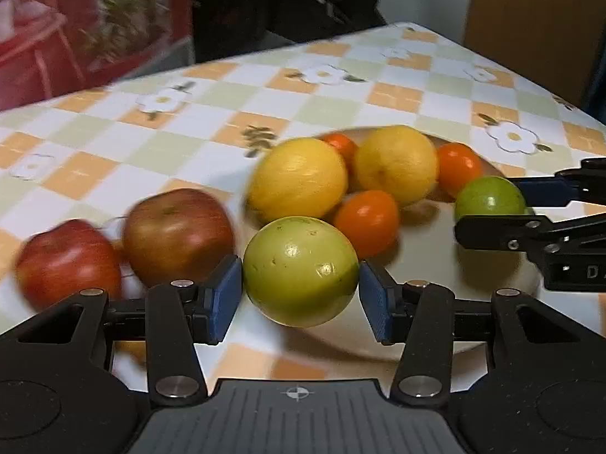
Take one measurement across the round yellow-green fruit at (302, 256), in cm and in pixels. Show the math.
Physical span ~ 4.2 cm
Edges: (292, 327), (308, 217)
Apparent span = sqrt((308 - 292)**2 + (327 - 217)**2) = 111 px
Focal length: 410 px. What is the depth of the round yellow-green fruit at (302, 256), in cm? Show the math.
Depth = focal length * physical span / apparent span = 410 * 4.2 / 111 = 15.5 cm
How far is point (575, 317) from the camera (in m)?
0.210
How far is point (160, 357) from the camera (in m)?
0.069
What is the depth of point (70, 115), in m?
0.404
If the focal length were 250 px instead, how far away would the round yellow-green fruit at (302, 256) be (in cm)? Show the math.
Depth = focal length * physical span / apparent span = 250 * 4.2 / 111 = 9.5 cm
